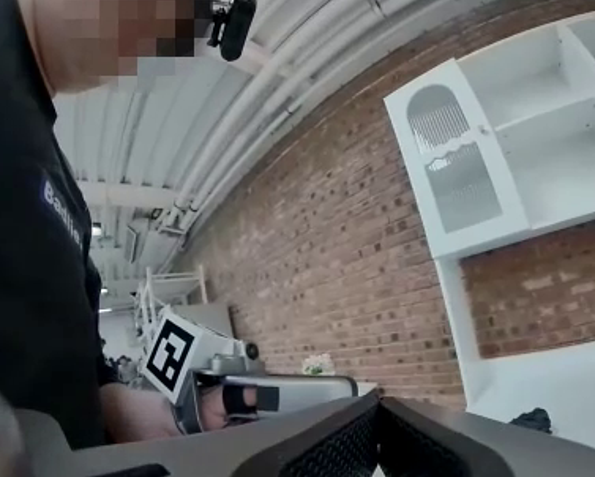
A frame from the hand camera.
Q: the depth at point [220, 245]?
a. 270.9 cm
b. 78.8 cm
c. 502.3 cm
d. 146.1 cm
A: a. 270.9 cm
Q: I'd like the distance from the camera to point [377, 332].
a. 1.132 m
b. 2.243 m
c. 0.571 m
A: a. 1.132 m
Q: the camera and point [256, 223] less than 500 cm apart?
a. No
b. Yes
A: b. Yes
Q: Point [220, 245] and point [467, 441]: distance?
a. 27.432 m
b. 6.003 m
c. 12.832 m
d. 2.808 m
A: d. 2.808 m
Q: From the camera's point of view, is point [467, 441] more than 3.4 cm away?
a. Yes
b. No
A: a. Yes
